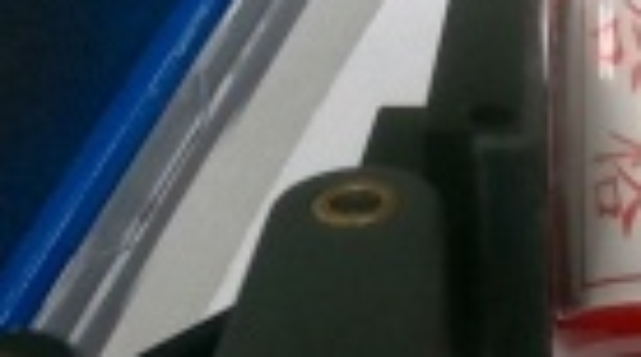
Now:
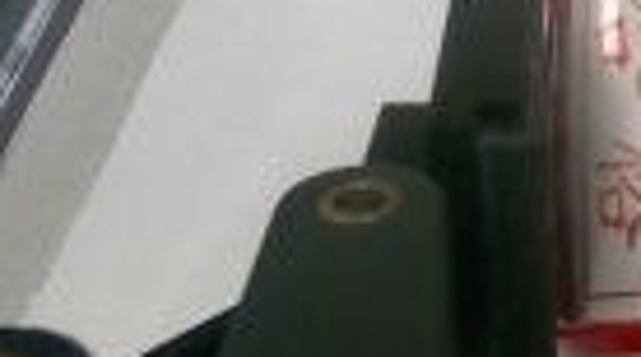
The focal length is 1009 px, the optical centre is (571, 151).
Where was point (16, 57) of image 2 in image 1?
[147, 207]
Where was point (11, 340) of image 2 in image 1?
on the gripper
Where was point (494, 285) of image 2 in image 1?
on the gripper
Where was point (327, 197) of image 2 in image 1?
on the gripper
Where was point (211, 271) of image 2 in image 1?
out of view
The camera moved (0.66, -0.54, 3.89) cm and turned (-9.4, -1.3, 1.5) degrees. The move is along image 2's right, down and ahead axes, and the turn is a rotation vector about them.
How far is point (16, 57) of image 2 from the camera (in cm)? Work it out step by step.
Match in image 1: (147, 207)
Lens distortion: small
Corrected for the turn = (147, 207) rotated by (9.4, 1.3, -1.5) degrees = (172, 52)
Parallax in x = 172 - 16 = 156 px
Pixels from centre = 172 - 571 = -399 px
Depth = (focal length * move right - pixels from centre * move ahead) / parallax = (1009 * 0.66 - (-399) * 3.89) / 156 = (665.94 - (-1552.11)) / 156 = 2218.05 / 156 = 14.2 cm
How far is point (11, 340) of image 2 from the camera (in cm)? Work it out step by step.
Match in image 1: it moves with the camera, so can't triangulate
Estimated depth ~ 6.5 cm
